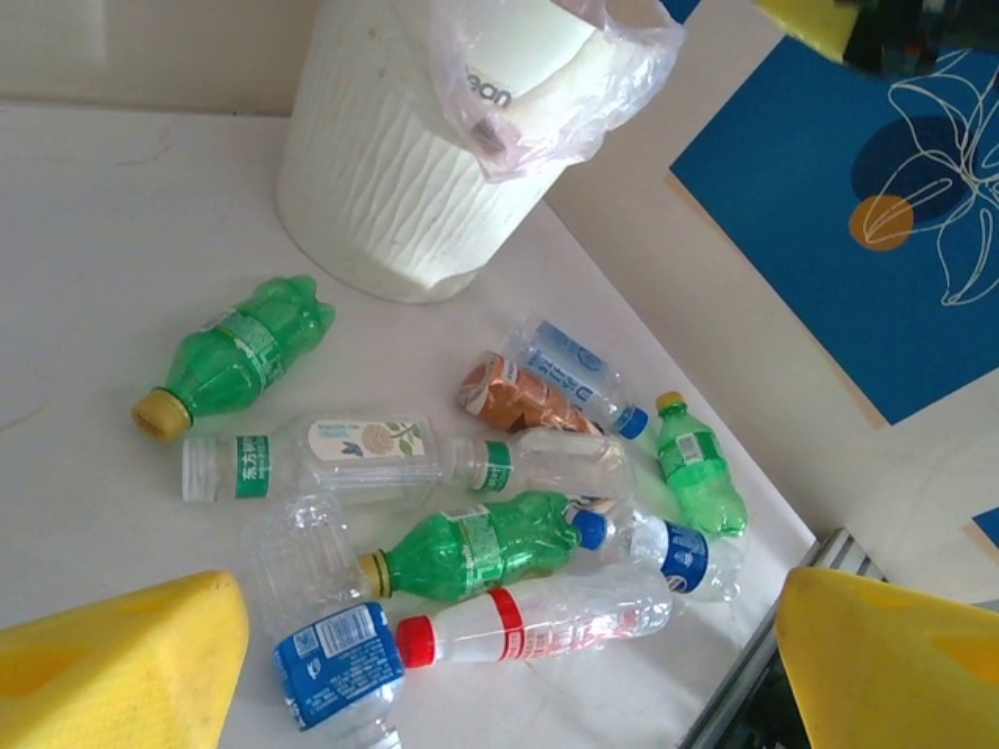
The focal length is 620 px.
Which sideways direction should the gripper take to line up with the green bottle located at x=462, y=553? Answer: left
right or left: to end up in the horizontal centre of the frame, which way does the blue label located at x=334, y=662 move? Answer: right
